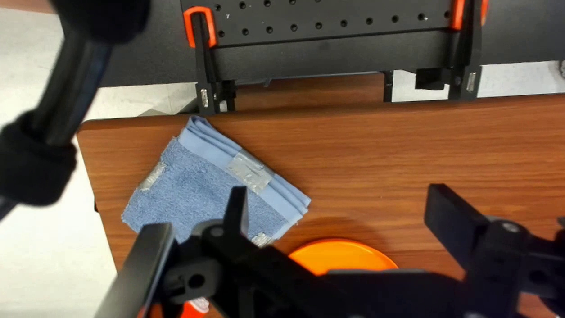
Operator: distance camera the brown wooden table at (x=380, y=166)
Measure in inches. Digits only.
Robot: 15.0
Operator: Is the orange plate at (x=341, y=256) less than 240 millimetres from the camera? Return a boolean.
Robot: False
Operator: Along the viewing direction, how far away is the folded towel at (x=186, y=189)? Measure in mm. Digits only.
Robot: 370
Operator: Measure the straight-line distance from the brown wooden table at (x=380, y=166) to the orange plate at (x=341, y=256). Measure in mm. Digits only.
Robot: 128
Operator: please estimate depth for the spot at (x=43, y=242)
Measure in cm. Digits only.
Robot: 131.8
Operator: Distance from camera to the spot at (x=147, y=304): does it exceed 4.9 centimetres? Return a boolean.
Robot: True
